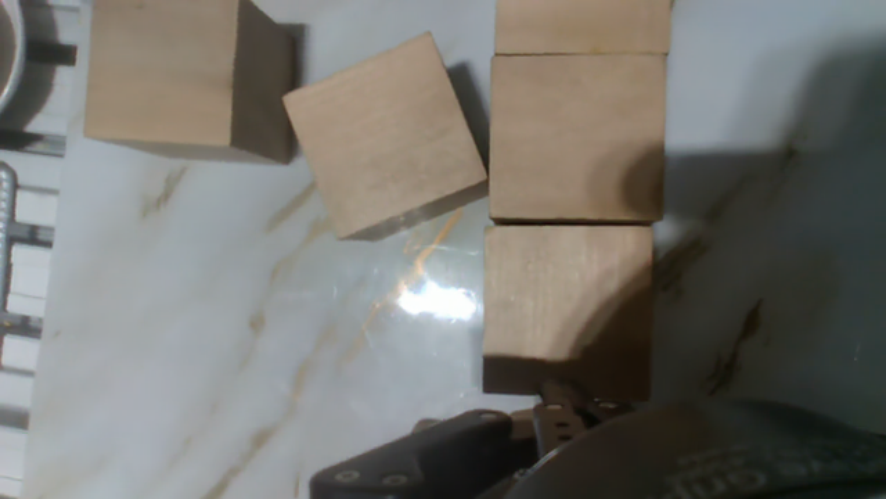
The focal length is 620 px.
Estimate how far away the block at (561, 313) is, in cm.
21.7
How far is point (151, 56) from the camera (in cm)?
23.9
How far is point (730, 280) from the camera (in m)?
0.269
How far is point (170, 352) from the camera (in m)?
0.299
